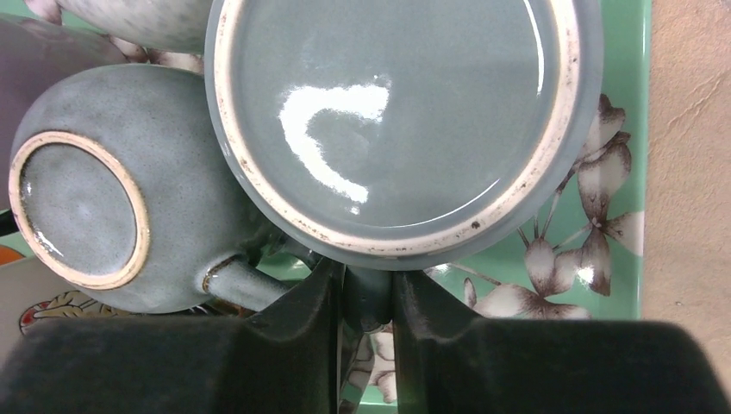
| range to the point at 117,83 (millimetres) | 117 |
| estimated depth of the point at 343,96 (millimetres) | 97 |
| range the point at 553,164 to the point at 169,116 (millimetres) | 112 |
